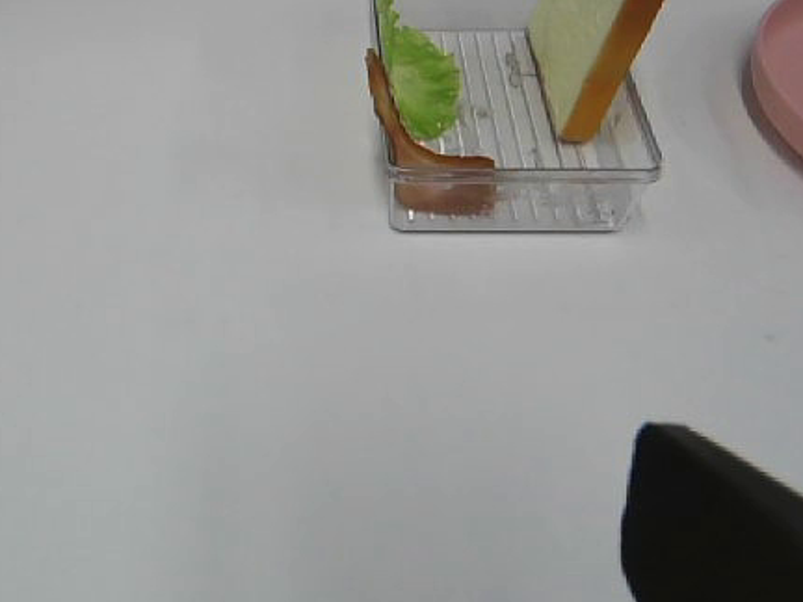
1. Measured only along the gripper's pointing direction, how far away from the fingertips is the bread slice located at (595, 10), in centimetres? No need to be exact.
39
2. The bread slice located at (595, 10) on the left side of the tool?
no
